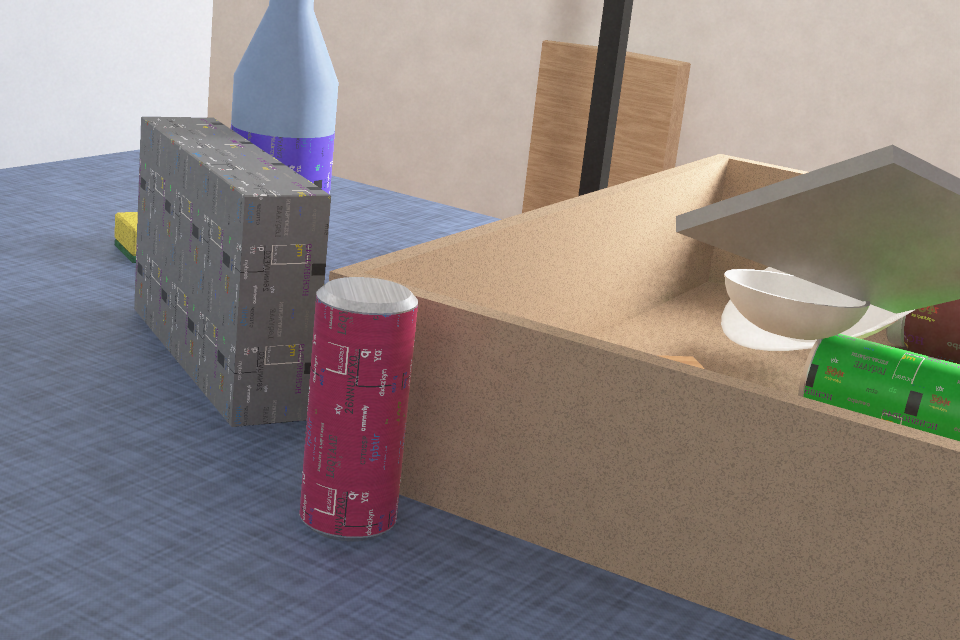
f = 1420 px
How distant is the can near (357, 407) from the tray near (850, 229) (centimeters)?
31.6
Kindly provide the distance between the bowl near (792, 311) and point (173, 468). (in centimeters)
40.6
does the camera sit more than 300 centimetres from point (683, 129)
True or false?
True
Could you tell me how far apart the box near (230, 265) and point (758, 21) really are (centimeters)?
321.3
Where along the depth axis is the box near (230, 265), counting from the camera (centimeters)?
87.3
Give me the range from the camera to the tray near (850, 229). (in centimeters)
83.9
